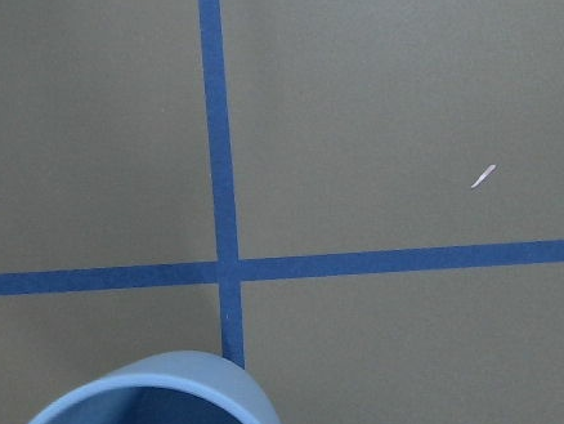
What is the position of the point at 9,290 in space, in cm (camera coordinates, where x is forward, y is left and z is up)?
(26.9, 12.4, -3.6)

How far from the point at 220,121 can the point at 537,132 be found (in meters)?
0.146

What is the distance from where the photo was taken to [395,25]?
28.0cm

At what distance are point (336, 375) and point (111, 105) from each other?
16.1cm

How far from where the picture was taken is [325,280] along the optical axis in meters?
0.275

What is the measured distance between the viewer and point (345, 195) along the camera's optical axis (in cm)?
27.7

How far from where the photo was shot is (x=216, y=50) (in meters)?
0.276

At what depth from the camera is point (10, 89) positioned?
27.3 cm

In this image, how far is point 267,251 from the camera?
275 millimetres

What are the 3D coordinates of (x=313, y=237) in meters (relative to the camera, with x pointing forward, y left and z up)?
(0.276, -0.014, -0.012)

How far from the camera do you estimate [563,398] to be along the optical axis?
0.278 metres

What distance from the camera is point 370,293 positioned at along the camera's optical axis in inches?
10.86

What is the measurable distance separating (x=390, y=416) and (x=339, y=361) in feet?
0.111

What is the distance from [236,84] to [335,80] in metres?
0.046

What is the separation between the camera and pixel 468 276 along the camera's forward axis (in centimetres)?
27.8

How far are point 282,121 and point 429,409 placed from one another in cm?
14.6

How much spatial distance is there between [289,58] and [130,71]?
74 mm

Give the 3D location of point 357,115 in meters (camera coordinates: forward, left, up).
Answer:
(0.278, -0.035, 0.045)
